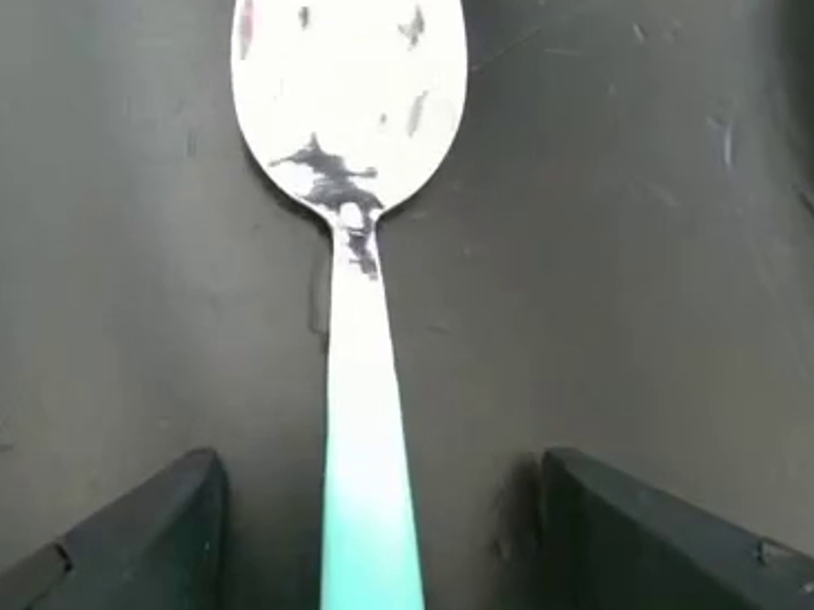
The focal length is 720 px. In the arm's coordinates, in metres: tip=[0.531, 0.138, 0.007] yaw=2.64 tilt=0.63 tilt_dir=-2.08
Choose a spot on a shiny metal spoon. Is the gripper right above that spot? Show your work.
Shiny metal spoon: pixel (348, 23)
Spot straight below the gripper: (387, 486)
Gap right in the image ≈ -0.006 m
Gap up in the image ≈ 0.070 m
Image right, in the arm's axes = (cos(yaw), sin(yaw)) = (cos(2.64), sin(2.64)) = (-0.877, 0.481)
Image up, in the arm's axes = (-sin(yaw), cos(yaw)) = (-0.481, -0.877)
Move = gap right × image right + gap up × image up = -0.006 × (-0.877, 0.481) + 0.070 × (-0.481, -0.877) = (-0.028, -0.064) m
New position = tip + move = (0.531, 0.138) + (-0.028, -0.064) = (0.503, 0.074) m
Length of the move = √((-0.028)² + (-0.064)²) = 0.070 m
Lined up (within 0.02 m)? 0.070 ≥ 0.02, so no
